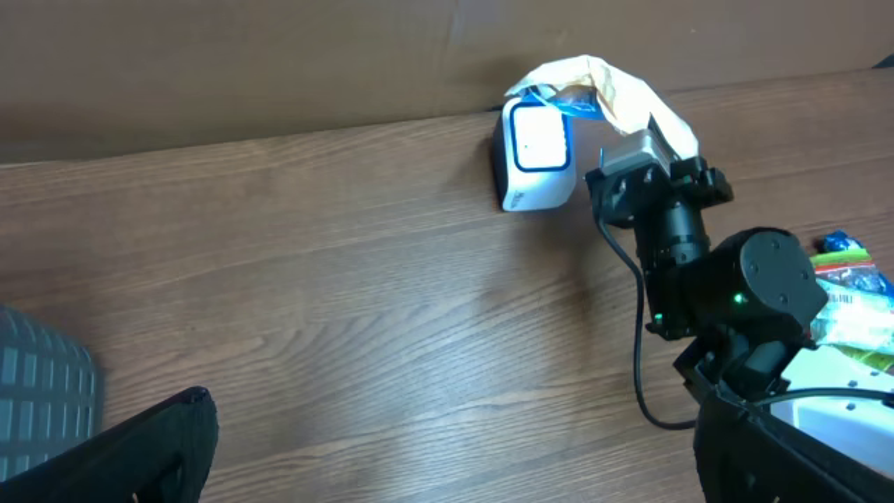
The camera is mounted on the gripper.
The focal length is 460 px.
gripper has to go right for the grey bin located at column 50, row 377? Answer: No.
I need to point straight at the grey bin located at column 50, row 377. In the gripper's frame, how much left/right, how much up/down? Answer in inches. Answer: Move 12.6 in left and 6.9 in down.
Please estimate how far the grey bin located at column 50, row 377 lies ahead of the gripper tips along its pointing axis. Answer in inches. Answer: Roughly 8.1 in ahead of the tips.
